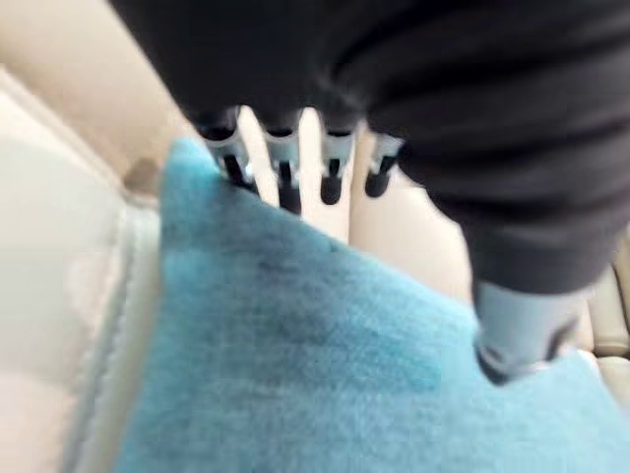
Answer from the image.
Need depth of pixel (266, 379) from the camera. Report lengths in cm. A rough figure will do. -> 12 centimetres.
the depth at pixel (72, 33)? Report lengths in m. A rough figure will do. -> 0.12 metres.
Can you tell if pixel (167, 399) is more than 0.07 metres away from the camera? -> Yes.
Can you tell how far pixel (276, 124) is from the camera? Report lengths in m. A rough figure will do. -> 0.10 metres.
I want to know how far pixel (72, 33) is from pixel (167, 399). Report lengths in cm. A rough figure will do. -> 15 centimetres.
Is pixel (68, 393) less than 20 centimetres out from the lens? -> Yes.
